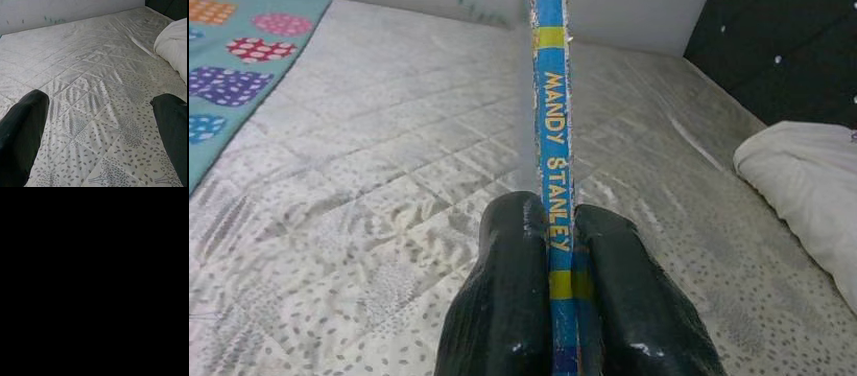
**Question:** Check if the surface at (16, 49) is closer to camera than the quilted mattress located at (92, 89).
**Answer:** nope

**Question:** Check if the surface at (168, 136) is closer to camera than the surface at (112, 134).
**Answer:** yep

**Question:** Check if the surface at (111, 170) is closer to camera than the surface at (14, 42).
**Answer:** yep

